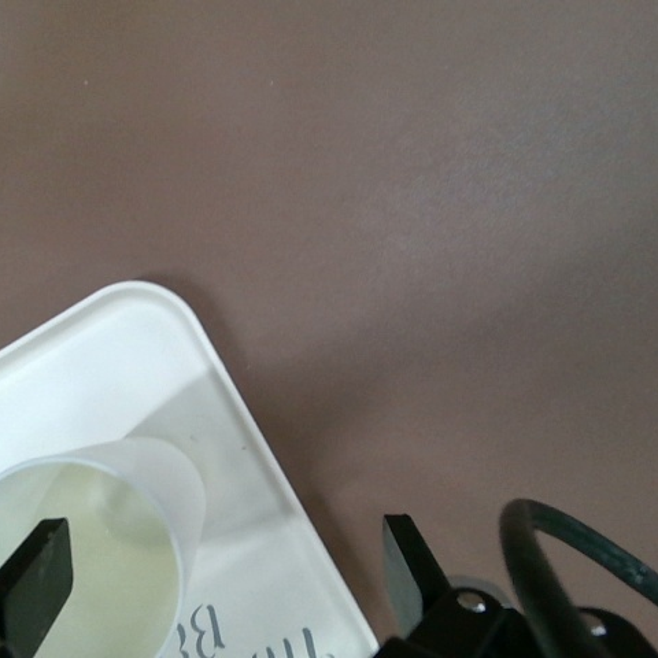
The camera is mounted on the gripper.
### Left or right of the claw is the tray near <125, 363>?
Left.

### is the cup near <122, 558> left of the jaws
Yes.

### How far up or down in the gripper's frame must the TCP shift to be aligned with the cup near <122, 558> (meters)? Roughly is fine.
0.05 meters down.

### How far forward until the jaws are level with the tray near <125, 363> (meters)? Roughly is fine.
0.09 meters.

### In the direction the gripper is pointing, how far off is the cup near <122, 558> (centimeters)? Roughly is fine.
7 centimeters.

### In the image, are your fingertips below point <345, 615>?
No.

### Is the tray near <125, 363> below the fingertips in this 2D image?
No.

